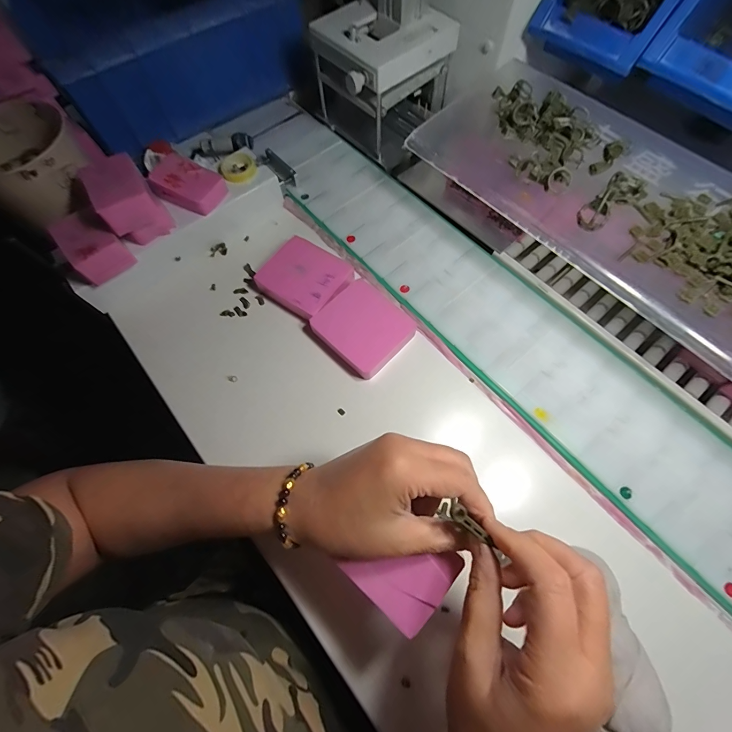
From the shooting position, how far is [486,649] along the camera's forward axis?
177 millimetres

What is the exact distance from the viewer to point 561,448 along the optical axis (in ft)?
1.077

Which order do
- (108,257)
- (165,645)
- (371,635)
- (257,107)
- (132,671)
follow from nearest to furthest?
(132,671), (165,645), (371,635), (108,257), (257,107)

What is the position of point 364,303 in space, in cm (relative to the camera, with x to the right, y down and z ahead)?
(-0.1, -6.9, 38.6)

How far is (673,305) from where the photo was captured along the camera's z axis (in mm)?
277

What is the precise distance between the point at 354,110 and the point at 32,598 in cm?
66.1

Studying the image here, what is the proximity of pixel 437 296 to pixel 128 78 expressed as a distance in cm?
45.8

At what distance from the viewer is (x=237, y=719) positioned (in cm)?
19.1

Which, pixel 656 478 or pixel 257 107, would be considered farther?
pixel 257 107

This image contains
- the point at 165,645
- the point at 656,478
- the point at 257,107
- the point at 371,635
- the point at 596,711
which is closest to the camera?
the point at 596,711

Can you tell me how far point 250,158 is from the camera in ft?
1.394

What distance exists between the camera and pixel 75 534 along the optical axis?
0.248 meters

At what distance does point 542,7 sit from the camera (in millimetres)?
372

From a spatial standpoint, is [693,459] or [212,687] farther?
[693,459]

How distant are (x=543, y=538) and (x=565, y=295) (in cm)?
30.1

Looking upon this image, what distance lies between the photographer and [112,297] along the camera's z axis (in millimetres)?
400

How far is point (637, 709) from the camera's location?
0.721ft

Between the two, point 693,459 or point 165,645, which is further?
point 693,459

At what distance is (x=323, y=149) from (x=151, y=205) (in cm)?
25.6

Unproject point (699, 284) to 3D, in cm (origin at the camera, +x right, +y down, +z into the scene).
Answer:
(26.0, -6.4, 27.4)

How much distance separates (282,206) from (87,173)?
0.199 m

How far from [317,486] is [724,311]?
0.328 m

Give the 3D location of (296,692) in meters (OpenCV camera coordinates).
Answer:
(-0.053, 0.246, 0.265)
